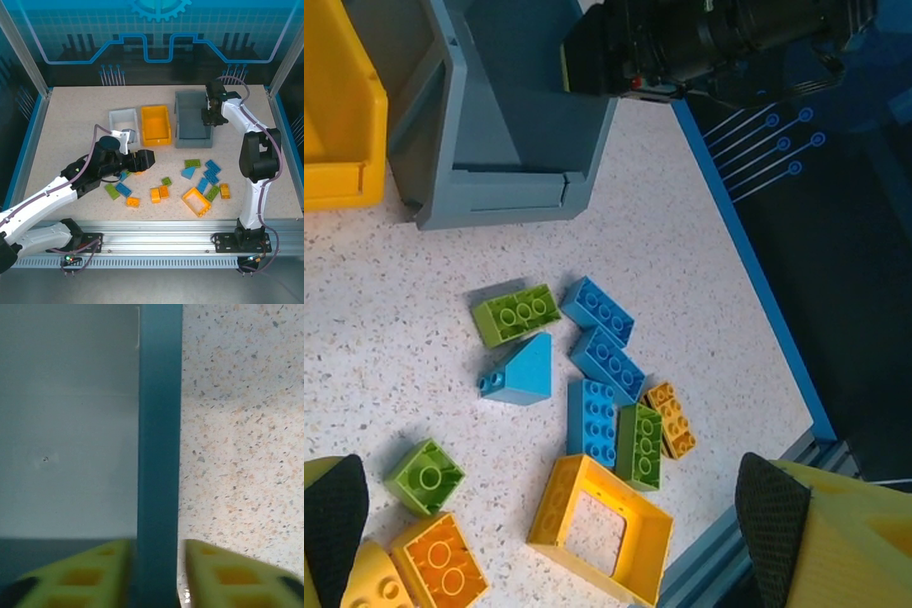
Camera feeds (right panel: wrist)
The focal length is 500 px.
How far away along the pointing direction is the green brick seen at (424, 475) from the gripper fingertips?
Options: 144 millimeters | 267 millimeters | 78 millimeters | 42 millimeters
144 millimeters

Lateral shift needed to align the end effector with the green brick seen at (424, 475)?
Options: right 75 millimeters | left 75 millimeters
left 75 millimeters

